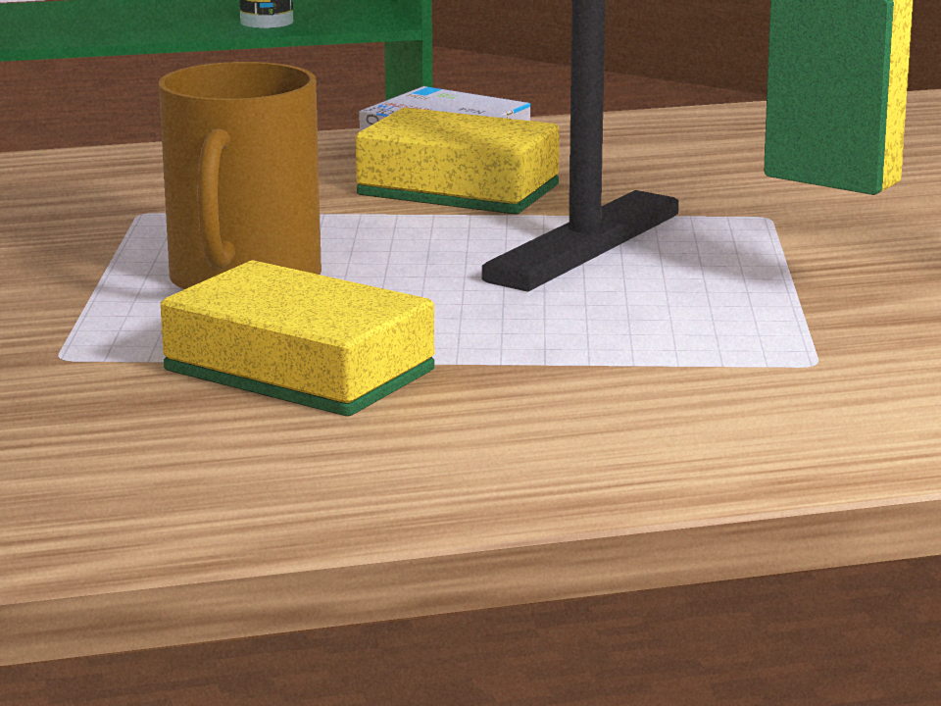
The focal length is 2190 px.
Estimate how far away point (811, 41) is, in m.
1.073
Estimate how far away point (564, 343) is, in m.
1.080
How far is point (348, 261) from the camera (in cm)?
119.9
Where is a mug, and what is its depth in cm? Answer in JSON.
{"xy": [239, 169], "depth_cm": 111.9}
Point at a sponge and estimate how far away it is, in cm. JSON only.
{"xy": [299, 336], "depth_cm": 99.4}
